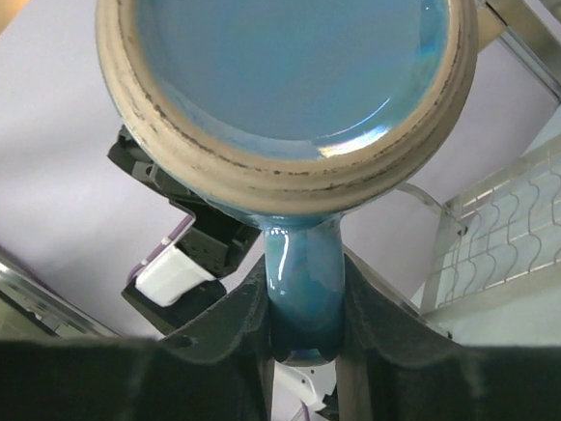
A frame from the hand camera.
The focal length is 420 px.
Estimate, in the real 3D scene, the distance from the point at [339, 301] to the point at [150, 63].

2.8 inches

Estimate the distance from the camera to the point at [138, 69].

3.6 inches

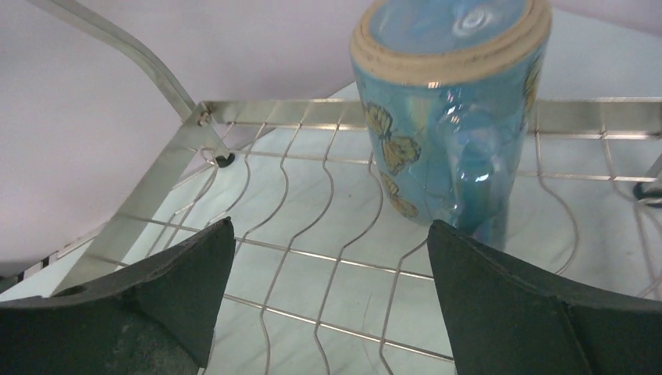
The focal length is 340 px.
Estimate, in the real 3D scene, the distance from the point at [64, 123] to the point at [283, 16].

10.5 inches

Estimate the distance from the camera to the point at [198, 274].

4.3 inches

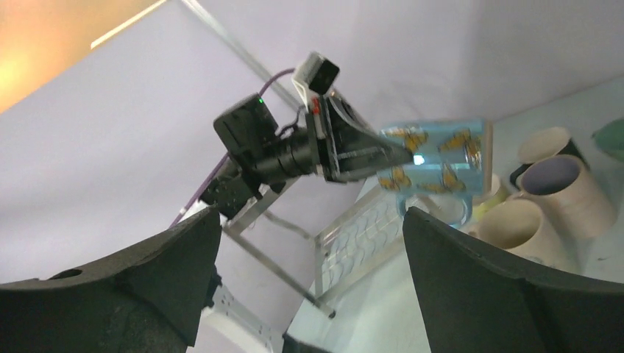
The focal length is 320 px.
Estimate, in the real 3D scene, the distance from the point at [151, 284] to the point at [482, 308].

3.4 inches

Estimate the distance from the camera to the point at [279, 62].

44.2 inches

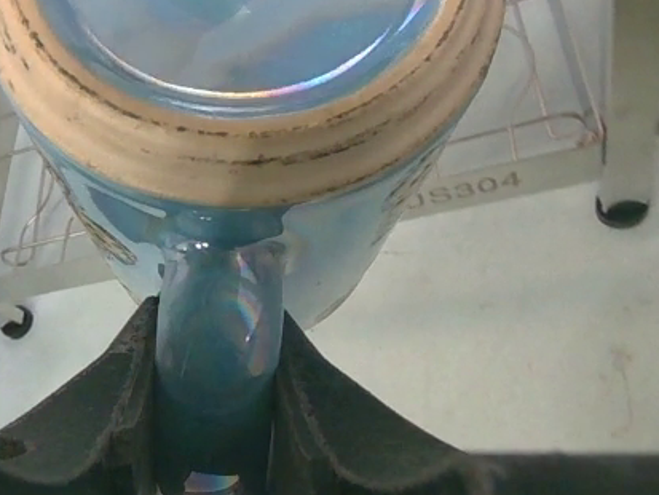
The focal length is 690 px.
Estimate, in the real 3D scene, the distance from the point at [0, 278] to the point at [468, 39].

14.7 inches

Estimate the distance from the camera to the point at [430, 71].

3.9 inches

